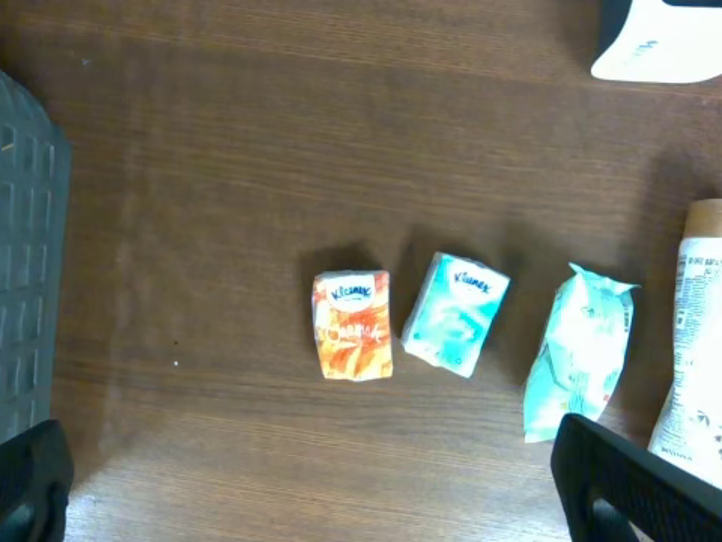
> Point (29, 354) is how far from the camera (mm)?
315
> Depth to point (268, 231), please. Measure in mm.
368
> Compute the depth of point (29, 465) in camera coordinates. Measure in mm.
77
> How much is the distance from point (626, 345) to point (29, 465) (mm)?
398
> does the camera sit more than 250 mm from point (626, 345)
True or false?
true
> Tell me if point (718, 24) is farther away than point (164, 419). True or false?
false
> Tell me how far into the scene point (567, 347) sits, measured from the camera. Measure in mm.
336
